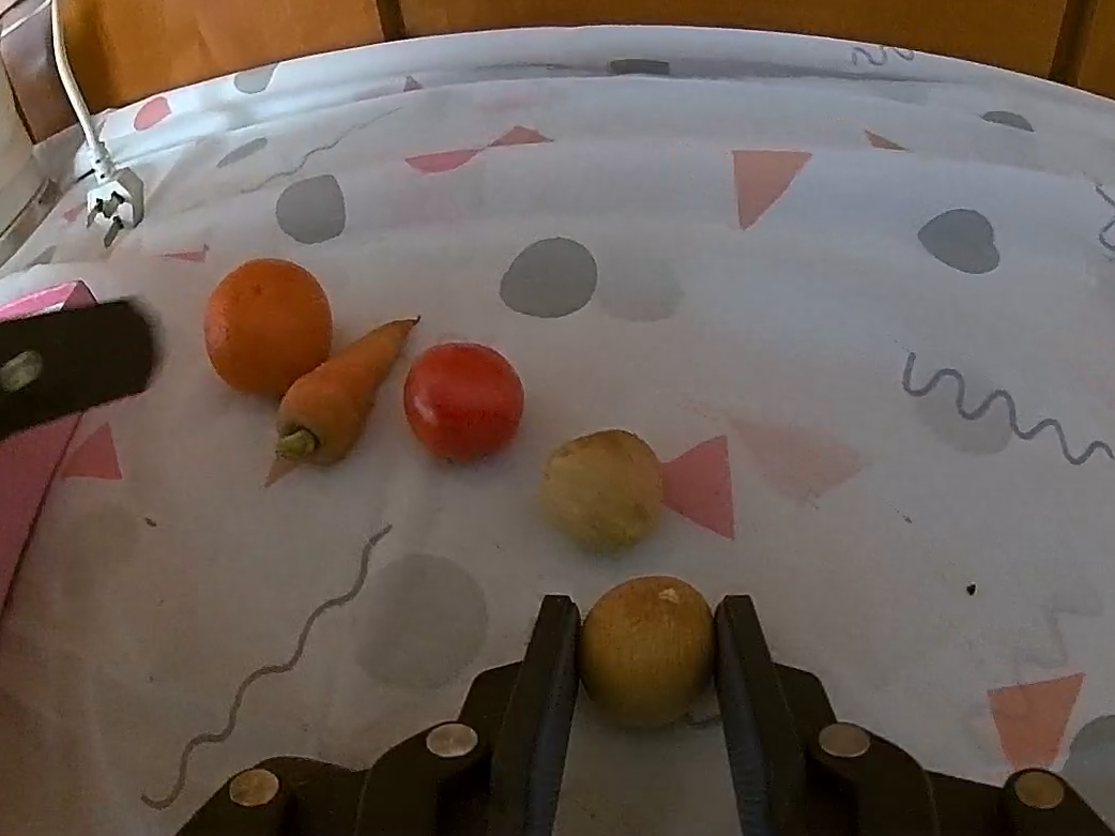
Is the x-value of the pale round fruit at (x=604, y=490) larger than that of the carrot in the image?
Yes
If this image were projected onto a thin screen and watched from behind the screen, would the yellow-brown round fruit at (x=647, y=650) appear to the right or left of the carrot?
Left
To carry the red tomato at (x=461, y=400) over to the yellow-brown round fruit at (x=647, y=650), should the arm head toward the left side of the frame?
No
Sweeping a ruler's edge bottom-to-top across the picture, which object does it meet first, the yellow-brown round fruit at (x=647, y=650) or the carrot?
The yellow-brown round fruit
